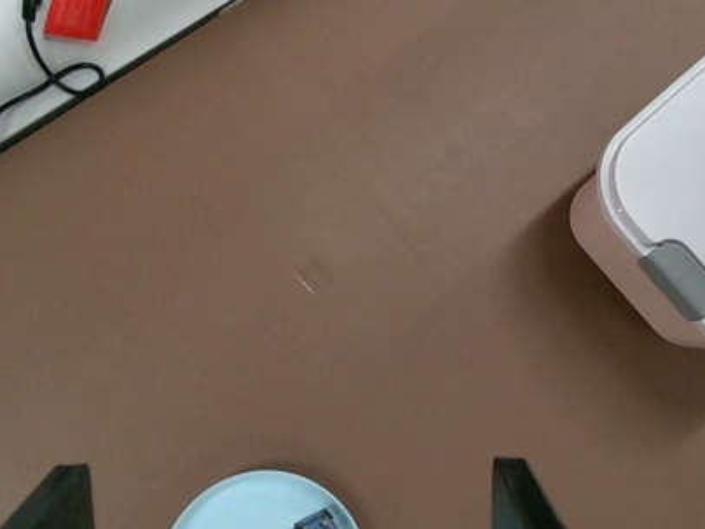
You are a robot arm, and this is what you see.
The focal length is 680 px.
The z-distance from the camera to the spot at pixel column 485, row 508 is 65 centimeters.
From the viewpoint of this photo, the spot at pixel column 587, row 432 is 66 centimeters away.
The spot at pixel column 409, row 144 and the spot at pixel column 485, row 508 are 36 centimeters apart.
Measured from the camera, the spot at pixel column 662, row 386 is 68 centimeters away.
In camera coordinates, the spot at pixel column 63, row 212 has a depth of 65 centimeters.
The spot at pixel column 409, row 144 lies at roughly 69 centimeters from the camera.
